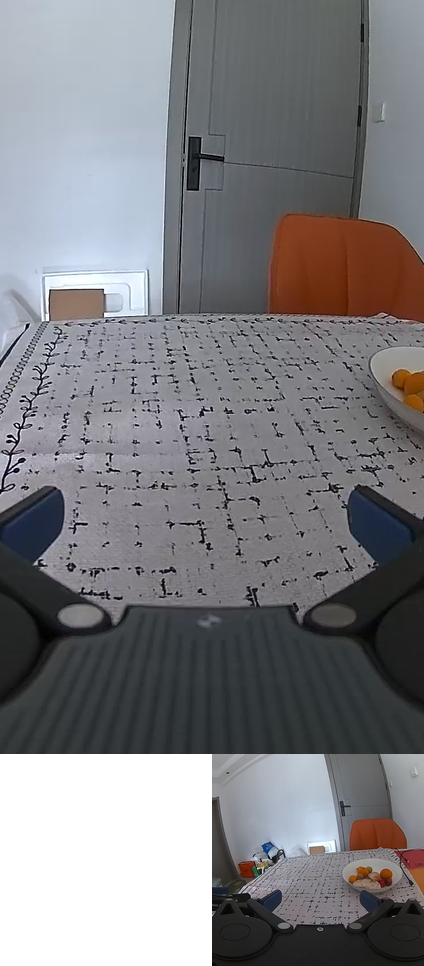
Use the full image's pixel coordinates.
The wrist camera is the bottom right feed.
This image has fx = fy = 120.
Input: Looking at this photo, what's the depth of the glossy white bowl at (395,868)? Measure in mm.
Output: about 361 mm
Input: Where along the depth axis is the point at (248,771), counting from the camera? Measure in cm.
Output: about 165.0 cm
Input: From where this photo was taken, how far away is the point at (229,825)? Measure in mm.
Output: about 2195 mm
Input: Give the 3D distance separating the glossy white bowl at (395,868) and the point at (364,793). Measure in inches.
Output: about 63.1 in
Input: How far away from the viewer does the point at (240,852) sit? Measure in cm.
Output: about 240.8 cm
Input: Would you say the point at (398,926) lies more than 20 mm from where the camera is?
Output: yes
